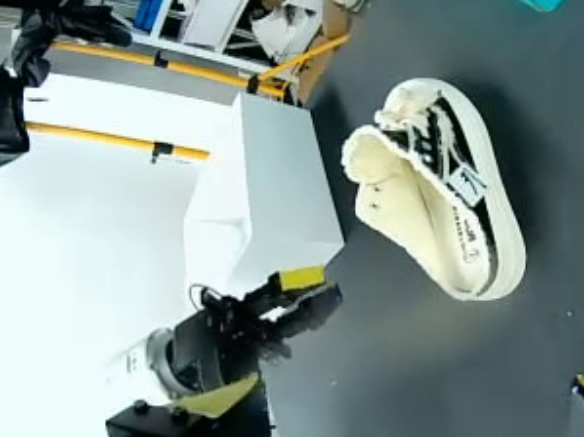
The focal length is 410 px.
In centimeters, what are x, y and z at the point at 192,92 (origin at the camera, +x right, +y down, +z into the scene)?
(-62.3, -72.8, 232.2)

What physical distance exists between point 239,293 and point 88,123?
1825mm

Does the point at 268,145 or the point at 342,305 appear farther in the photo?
the point at 268,145

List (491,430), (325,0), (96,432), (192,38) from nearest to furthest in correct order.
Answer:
(491,430)
(96,432)
(325,0)
(192,38)

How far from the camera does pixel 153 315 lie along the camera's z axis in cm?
163.4

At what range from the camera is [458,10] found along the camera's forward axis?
435 millimetres

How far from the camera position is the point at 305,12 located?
2.428 metres

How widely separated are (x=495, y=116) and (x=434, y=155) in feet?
0.316

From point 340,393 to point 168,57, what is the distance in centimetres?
234.8

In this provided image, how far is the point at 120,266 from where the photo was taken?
5.576 feet

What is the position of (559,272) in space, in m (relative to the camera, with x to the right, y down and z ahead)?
(0.218, 0.044, 0.285)

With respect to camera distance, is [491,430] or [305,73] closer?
[491,430]

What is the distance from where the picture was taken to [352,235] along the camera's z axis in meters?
0.565

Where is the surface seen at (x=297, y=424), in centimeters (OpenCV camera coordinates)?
(-0.9, 35.5, 66.1)

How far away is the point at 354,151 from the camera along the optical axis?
397 mm

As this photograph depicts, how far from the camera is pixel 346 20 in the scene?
2.080 metres

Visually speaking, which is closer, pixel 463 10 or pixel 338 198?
pixel 463 10

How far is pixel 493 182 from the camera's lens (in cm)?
33.9

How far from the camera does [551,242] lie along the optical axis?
29.6 cm

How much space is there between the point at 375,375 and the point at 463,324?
162 millimetres

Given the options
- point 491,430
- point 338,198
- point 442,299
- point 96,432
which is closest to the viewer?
point 491,430

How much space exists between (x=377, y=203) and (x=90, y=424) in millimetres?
1435
